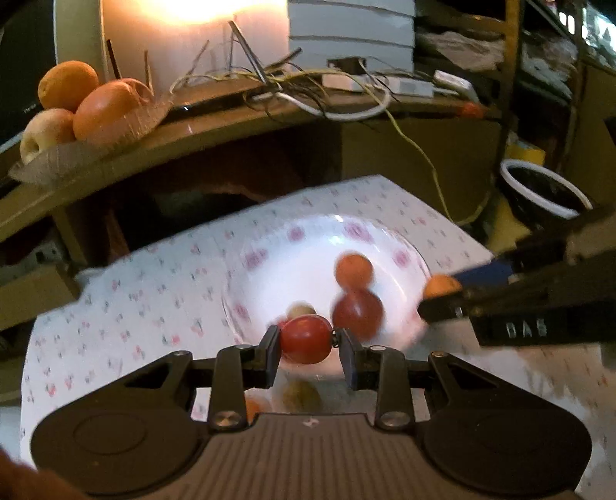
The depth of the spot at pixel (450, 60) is 54.6 cm.
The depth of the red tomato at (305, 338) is 13.8 cm.
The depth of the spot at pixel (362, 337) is 21.4 cm.
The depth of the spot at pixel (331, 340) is 14.3 cm.
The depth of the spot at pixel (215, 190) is 37.6 cm.
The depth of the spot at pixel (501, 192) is 53.5 cm.
